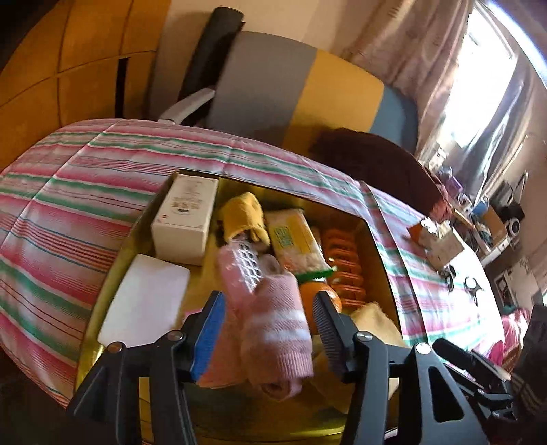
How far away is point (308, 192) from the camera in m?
0.368

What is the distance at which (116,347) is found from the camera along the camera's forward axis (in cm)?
6.0

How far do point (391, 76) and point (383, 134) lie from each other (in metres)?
0.395

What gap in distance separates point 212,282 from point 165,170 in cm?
21.1

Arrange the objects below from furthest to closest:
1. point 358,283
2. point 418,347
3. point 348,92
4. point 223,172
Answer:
point 348,92 > point 223,172 > point 358,283 > point 418,347

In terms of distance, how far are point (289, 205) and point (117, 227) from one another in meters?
0.224

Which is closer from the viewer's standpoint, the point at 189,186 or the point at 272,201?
the point at 189,186

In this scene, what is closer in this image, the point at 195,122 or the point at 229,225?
the point at 229,225

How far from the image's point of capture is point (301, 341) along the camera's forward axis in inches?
4.75

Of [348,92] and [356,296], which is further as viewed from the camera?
[348,92]

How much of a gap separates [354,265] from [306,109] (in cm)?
83.0

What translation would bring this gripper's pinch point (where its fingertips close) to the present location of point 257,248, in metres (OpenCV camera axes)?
(-0.011, -0.024, 0.087)

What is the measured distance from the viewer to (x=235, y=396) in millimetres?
143

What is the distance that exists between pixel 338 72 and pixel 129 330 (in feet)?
3.610

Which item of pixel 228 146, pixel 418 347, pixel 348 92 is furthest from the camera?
pixel 348 92

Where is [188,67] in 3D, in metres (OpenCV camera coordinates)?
(-0.400, -0.846, 0.725)

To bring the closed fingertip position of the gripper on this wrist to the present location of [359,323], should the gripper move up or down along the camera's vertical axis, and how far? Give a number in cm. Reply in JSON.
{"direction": "down", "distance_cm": 3.1}

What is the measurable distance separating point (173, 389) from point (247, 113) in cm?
98.8

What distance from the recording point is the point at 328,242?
0.275 meters

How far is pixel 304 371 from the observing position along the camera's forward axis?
0.359ft

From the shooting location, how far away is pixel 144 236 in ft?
0.609

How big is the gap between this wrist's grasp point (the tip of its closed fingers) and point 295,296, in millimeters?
26

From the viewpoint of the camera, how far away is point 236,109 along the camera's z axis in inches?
31.91

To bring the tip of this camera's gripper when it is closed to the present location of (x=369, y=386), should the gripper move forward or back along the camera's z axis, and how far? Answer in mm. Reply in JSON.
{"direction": "back", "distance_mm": 82}

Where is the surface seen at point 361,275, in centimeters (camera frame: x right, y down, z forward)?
(12.1, 4.8, 25.3)

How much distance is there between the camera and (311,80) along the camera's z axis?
73.0cm

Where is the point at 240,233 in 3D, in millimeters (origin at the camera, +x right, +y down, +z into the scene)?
(-29, -5, 214)
